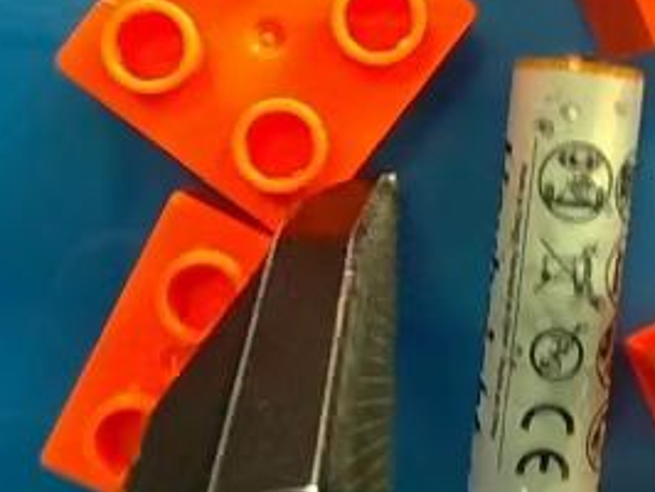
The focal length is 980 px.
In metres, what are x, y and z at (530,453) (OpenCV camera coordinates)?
(0.022, 0.022, 0.104)

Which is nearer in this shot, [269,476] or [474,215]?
[269,476]

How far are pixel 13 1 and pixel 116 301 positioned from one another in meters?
0.036

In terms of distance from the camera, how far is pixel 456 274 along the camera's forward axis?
11.5 centimetres

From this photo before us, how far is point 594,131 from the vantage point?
9.8cm

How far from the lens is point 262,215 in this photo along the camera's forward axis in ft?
0.342

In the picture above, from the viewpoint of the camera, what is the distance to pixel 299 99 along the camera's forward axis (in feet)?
0.330

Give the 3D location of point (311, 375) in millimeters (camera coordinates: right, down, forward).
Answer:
(-1, 9, 71)

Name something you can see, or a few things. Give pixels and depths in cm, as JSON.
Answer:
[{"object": "single battery", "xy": [560, 289], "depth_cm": 10.1}]

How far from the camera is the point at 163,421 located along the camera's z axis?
7.1 centimetres

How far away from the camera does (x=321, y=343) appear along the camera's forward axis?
0.241 feet

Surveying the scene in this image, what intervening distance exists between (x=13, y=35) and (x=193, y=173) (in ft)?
0.084

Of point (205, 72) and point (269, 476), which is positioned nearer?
point (269, 476)

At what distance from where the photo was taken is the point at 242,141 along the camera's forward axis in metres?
0.100

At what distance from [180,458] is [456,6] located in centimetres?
5.6

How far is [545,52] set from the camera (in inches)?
4.39

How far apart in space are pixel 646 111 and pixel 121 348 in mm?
66

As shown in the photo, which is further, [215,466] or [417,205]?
[417,205]
